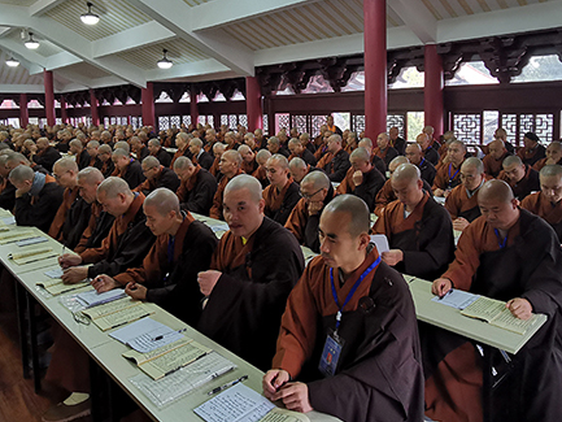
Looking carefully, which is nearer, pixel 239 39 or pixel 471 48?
pixel 471 48

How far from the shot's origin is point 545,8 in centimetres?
870

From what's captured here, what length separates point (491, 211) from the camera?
3.03m

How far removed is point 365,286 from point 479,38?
9230 mm

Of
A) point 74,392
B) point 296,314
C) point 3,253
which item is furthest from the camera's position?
point 3,253

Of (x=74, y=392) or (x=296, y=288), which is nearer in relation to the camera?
(x=296, y=288)

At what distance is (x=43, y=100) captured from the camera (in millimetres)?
28344

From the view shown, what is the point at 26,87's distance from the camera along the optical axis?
26202 millimetres

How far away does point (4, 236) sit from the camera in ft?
15.2

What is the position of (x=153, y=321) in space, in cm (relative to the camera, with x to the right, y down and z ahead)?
(-69, 60, 269)

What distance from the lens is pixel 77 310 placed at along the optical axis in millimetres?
2877

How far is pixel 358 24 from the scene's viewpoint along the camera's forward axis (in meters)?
11.2

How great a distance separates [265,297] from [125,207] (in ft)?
5.62

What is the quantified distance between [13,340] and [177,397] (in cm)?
318

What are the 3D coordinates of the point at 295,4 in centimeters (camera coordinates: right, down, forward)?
(27, -393, 941)

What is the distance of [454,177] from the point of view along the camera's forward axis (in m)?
7.08

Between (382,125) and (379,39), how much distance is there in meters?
1.47

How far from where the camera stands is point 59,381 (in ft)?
10.7

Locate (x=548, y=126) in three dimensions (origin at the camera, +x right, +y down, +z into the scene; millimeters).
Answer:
(5433, -1714, 10070)

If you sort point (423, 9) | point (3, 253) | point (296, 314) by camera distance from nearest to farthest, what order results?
point (296, 314) → point (3, 253) → point (423, 9)

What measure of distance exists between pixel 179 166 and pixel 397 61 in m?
7.04

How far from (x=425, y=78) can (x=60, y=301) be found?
385 inches
